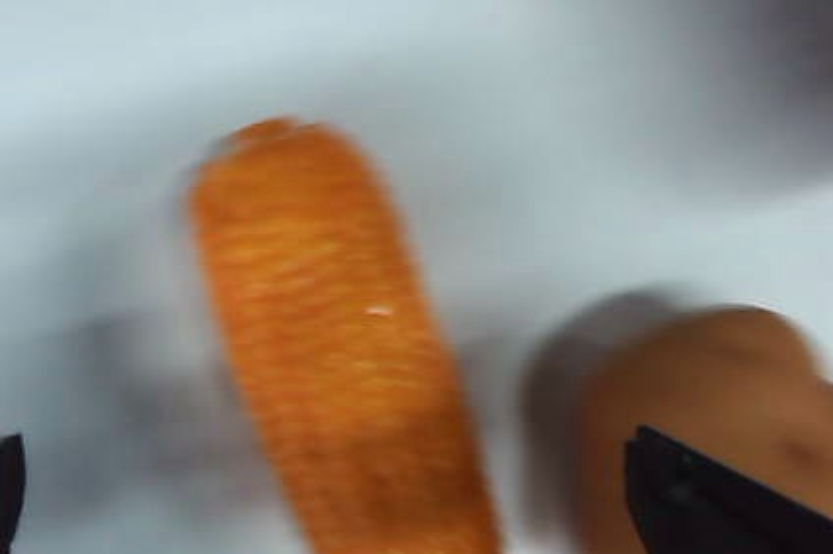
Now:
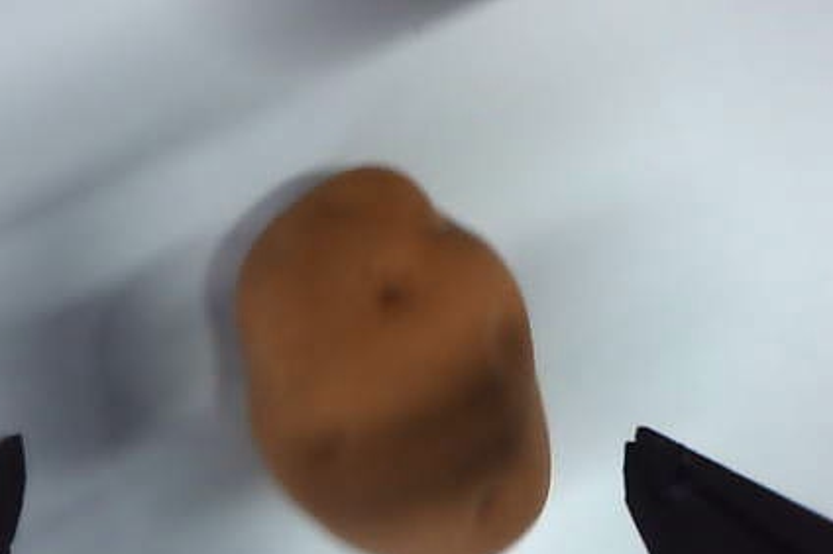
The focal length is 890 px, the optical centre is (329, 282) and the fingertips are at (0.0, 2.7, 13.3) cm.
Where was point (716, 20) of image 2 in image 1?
out of view
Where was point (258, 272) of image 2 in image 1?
[625, 390]
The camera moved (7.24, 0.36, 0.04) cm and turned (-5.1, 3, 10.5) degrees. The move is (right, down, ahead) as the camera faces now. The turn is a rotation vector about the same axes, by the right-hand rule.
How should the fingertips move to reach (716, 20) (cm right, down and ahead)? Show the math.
Same point in image 1: out of view, so can't triangulate
Depth ≈ 26.3 cm
Right of the camera = (x - centre x) · depth / focal length = (716 - 329) · 26.3 / 890 = 11.4 cm
Down from the camera = (y - centre y) · depth / focal length = (20 - 282) · 26.3 / 890 = -7.7 cm
Offset = (right, down, depth) - fingertips = (11.4, -7.7, 26.3) - (0.0, 2.7, 13.3) = (11.4, -10.4, 13.0) cm
Is that point where the fingertips would close? no
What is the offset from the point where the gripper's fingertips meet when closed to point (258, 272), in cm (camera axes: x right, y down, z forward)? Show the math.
Same point in image 1: (625, 390)
Lens distortion: small
Corrected for the turn = (625, 390) rotated by (5.1, -3, -10.5) degrees = (580, 259)
Parallax in x = 580 - 258 = 322 px
Pixels from centre = 580 - 329 = 251 px
Depth = (focal length · move right - pixels from centre · move ahead) / parallax = (890 · 7.24 - 251 · 0.04) / 322 = (6443.6 - 10.04) / 322 = 6433.56 / 322 = 20.0 cm
Right of the camera = (x - centre x) · depth / focal length = (258 - 329) · 20.0 / 890 = -1.6 cm
Down from the camera = (y - centre y) · depth / focal length = (272 - 282) · 20.0 / 890 = -0.2 cm
Offset = (right, down, depth) - fingertips = (-1.6, -0.2, 20.0) - (0.0, 2.7, 13.3) = (-1.6, -2.9, 6.7) cm
Is that point where the fingertips would close? no
